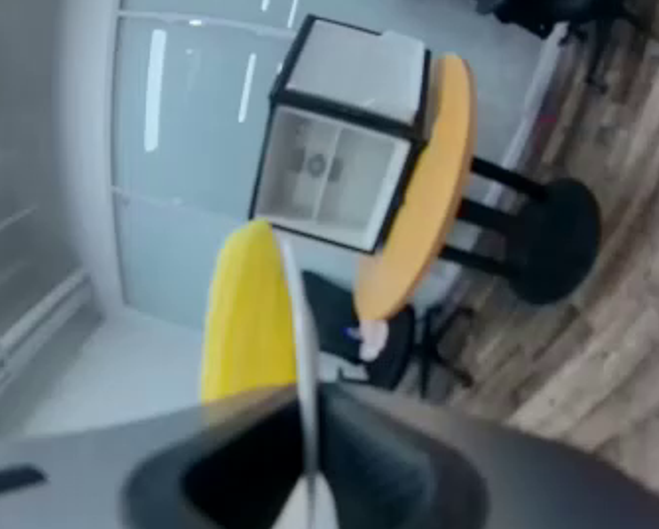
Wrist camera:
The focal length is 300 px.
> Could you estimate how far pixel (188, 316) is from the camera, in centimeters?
Close to 212.5 centimeters.
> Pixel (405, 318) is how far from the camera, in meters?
Estimated at 1.485 meters.
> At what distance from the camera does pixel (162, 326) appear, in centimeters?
Roughly 222.8 centimeters from the viewpoint.
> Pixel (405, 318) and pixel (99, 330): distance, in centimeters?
Best guess: 239.6 centimeters.
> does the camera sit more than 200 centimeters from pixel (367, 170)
no
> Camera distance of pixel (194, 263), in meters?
That's 1.858 meters.
